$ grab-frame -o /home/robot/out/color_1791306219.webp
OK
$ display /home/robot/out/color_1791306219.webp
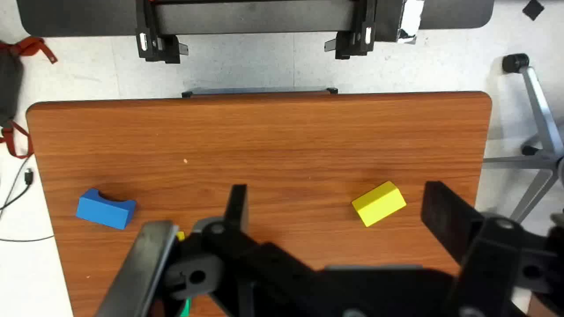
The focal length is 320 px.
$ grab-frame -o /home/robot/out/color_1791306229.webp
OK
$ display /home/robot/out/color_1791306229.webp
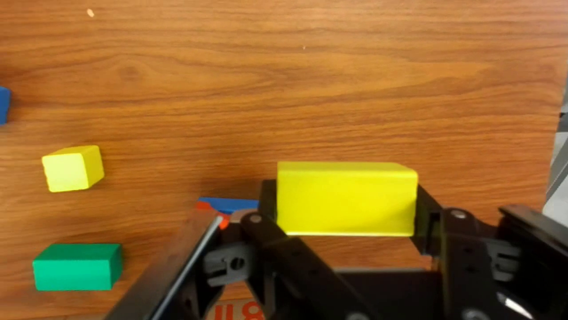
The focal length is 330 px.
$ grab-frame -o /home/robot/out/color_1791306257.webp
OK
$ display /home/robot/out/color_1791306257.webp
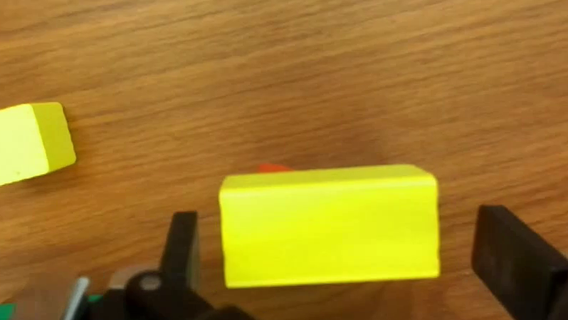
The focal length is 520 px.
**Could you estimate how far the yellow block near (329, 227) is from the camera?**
around 15.8cm

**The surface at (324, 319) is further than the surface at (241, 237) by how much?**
around 8.3cm

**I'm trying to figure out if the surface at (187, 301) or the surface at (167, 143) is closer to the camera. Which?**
the surface at (187, 301)

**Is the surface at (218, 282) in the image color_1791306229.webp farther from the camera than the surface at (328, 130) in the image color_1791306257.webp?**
no

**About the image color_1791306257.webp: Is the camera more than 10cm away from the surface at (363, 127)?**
yes

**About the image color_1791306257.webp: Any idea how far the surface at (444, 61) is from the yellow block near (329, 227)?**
around 10.8cm

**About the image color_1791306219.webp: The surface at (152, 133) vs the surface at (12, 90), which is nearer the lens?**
the surface at (152, 133)

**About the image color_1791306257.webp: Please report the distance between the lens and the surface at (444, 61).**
around 22.7cm

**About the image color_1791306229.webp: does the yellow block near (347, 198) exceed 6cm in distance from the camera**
yes

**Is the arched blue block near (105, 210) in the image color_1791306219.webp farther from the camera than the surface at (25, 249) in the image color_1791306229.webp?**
yes

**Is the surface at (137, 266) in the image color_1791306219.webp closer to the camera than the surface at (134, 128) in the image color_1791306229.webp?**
yes

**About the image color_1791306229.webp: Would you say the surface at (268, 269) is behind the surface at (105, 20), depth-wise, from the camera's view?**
no

